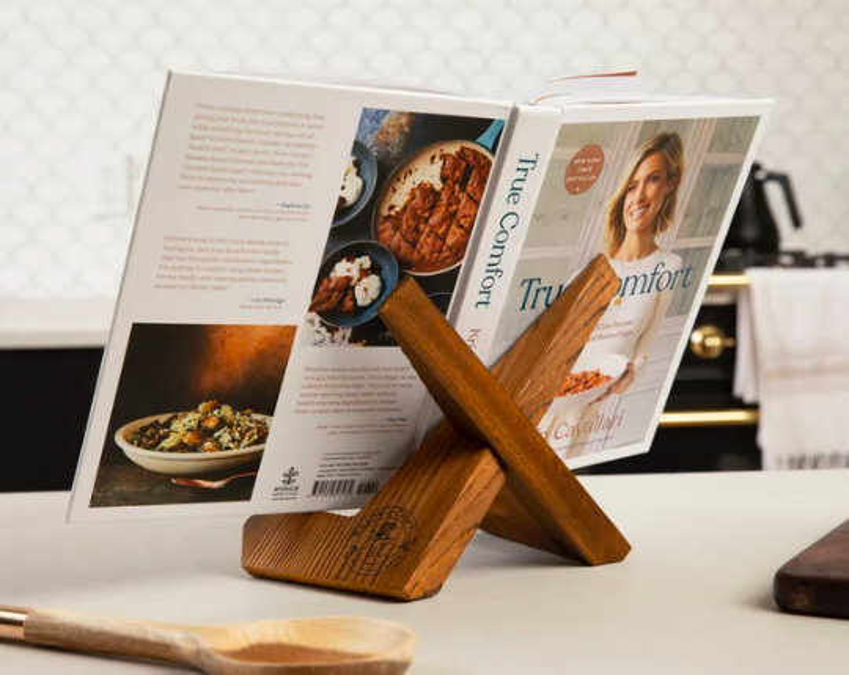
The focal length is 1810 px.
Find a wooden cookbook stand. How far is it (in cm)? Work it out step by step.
Position in the image: (459, 461)
Edge pixels: (312, 584), (617, 285)
Apparent span = √((617 - 312)² + (584 - 285)²) = 427 px
True span ≈ 24.2 cm
Distance = focal length × true span / apparent span = 1810 × 24.2 / 427 = 102.6 cm
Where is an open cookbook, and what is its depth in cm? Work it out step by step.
Position in the image: (338, 243)
Edge pixels: (102, 370), (749, 158)
Apparent span = √((749 - 102)² + (370 - 158)²) = 681 px
True span ≈ 38.8 cm
Distance = focal length × true span / apparent span = 1810 × 38.8 / 681 = 103.1 cm
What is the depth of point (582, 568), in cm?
107.4
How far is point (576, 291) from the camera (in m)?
1.10
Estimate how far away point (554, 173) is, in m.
1.06
